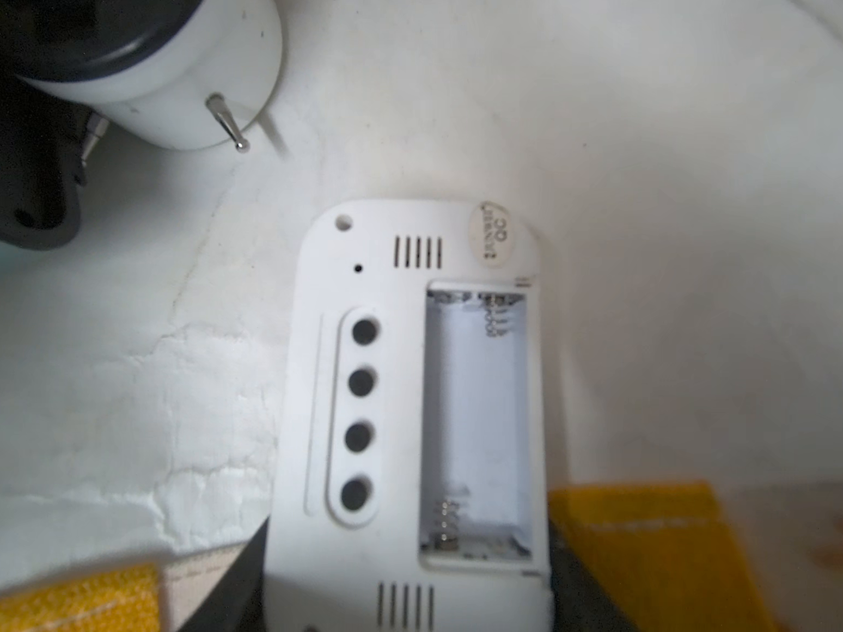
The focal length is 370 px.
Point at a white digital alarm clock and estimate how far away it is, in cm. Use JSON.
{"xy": [409, 540], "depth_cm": 7.1}
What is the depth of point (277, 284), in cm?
10.7
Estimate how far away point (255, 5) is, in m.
0.098
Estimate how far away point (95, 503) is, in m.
0.098
